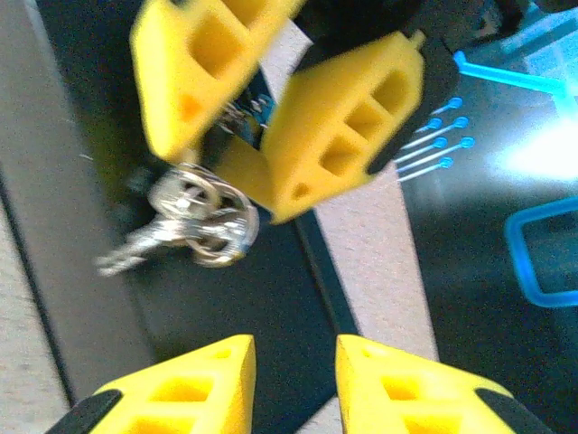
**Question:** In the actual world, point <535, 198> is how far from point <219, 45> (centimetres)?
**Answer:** 53.5 centimetres

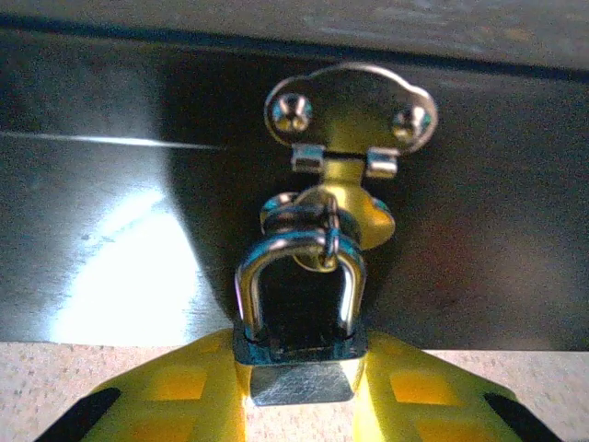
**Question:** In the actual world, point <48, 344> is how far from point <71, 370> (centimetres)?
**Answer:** 2.4 centimetres

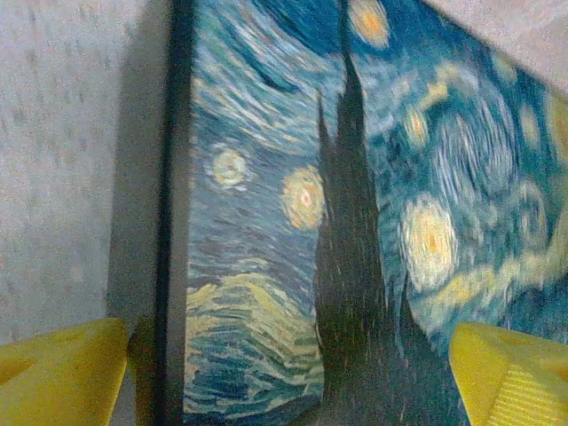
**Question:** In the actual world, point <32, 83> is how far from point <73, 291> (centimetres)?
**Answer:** 7.9 centimetres

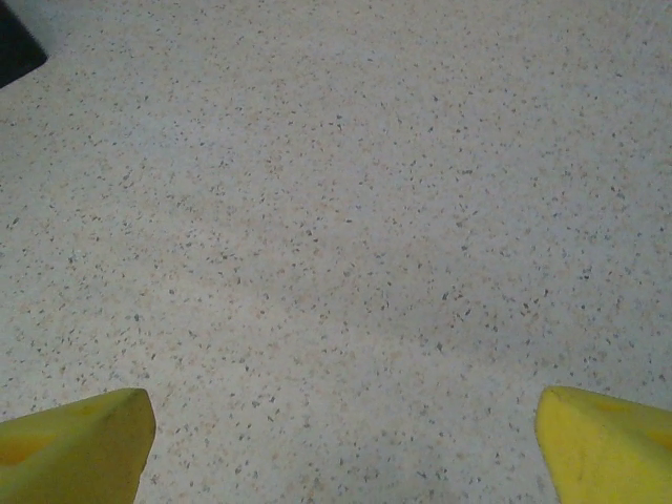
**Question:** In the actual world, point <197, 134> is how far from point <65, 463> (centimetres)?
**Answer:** 30.1 centimetres

